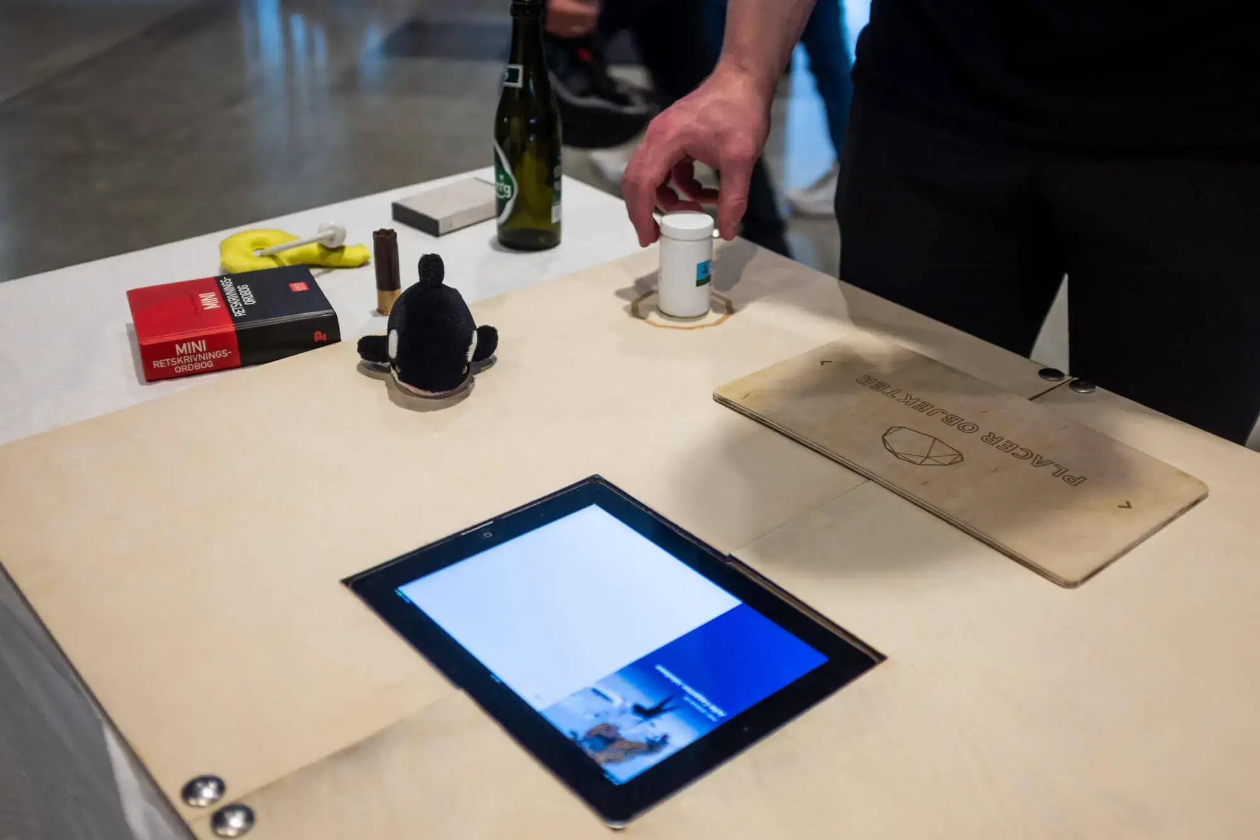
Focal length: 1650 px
The red dictionary book at 230,321 and the spot at pixel 553,511: which of them is farther from the lens?
The red dictionary book at 230,321
Could you figure out which of the plush orca toy at 431,338 and the spot at pixel 171,649 is farther away?
The plush orca toy at 431,338
What's the distance from my viewpoint to the white pill bottle at 685,265?
Approx. 1.009m
What is the depth value of the spot at pixel 684,668?
Approx. 0.761m
Is the spot at pixel 942,50 at less than 0.7m from the camera?
Nope
In the actual world, the white pill bottle at 685,265 is how far from the spot at pixel 171,649?
Approx. 0.404m
